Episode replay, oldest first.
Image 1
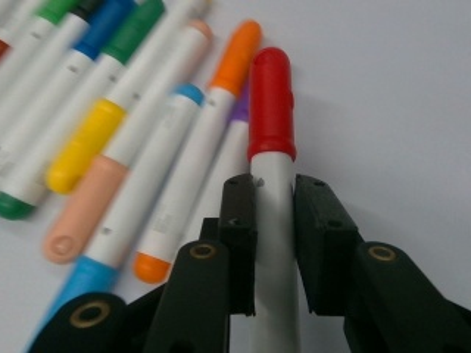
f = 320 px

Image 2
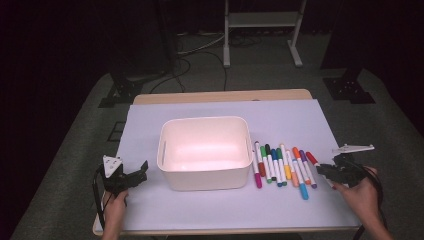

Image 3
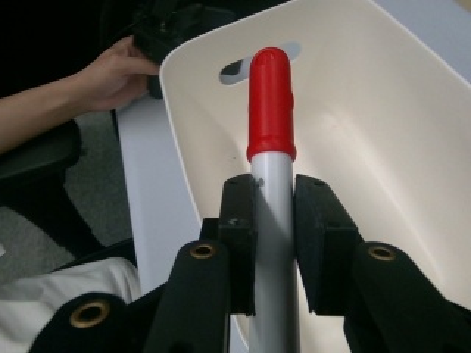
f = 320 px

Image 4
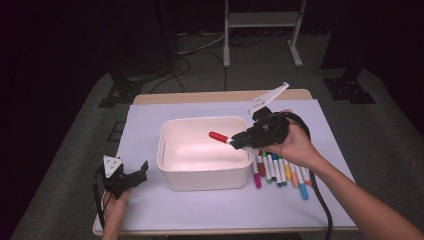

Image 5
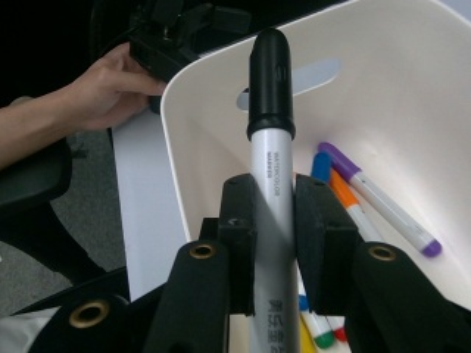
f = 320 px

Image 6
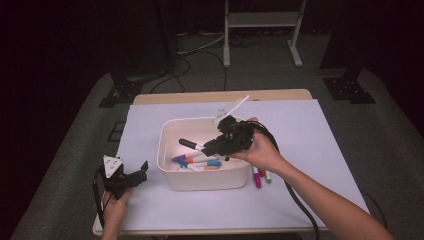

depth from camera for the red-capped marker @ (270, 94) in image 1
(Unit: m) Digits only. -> 0.119
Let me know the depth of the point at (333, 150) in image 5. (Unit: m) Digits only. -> 0.296
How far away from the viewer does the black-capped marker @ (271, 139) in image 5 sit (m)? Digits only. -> 0.097
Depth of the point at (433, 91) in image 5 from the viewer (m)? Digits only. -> 0.222
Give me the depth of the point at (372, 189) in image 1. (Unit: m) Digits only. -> 0.142
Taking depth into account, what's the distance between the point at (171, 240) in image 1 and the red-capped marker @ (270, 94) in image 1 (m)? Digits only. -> 0.070
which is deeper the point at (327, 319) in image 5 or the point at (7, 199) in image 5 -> point at (7, 199) in image 5
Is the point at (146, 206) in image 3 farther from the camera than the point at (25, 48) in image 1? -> yes
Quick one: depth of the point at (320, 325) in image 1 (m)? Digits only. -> 0.121
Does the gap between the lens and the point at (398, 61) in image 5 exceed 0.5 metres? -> no
